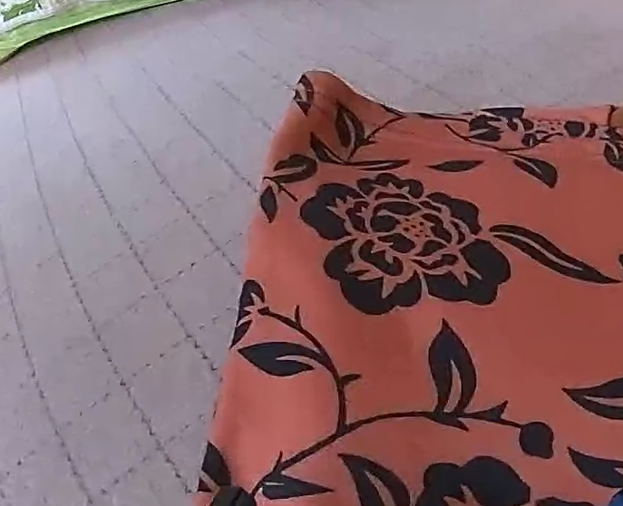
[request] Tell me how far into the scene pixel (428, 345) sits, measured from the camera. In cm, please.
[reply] About 17 centimetres.
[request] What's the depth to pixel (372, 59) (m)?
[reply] About 0.41 metres.
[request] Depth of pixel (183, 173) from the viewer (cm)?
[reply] About 31 centimetres.
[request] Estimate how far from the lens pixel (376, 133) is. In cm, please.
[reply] About 26 centimetres.
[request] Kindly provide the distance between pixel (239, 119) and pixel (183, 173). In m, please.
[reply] About 0.06 metres.
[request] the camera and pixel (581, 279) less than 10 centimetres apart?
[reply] No.
